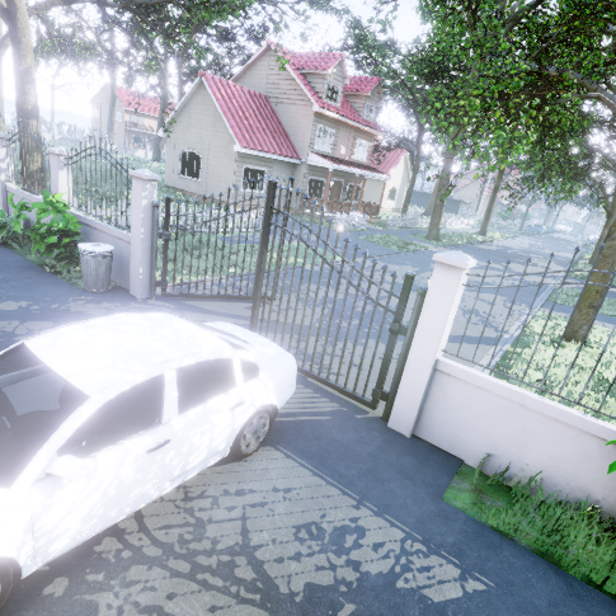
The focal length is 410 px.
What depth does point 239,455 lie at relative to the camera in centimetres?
450

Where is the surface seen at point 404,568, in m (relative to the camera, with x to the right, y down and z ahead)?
(0.90, 2.41, 3.63)

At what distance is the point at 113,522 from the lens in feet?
10.9

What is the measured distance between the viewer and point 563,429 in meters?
4.58

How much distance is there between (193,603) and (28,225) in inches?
463

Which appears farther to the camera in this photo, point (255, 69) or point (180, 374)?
point (255, 69)

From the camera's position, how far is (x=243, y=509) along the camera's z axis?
3.95 metres

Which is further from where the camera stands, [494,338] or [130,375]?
[494,338]

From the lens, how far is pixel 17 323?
22.3 feet

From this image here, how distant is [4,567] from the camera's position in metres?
2.63

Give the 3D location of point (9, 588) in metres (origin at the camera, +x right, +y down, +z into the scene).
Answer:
(-2.03, 1.92, 2.70)

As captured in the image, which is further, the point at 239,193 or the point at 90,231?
the point at 239,193

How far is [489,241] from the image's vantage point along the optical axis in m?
36.5

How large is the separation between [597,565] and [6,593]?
5.14 m

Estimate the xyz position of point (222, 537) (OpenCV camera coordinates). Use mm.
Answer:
(-773, 2104, 3619)

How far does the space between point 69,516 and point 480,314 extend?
12.1 metres

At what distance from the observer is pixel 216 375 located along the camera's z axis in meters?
4.56

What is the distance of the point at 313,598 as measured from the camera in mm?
3221

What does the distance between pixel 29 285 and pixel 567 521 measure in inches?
389

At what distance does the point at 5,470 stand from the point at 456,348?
28.3 ft

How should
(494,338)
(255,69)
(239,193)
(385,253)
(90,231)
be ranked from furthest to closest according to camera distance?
1. (255,69)
2. (239,193)
3. (385,253)
4. (494,338)
5. (90,231)

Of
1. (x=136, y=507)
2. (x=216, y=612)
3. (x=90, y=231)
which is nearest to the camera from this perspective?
(x=216, y=612)

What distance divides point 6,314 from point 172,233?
26.3 feet
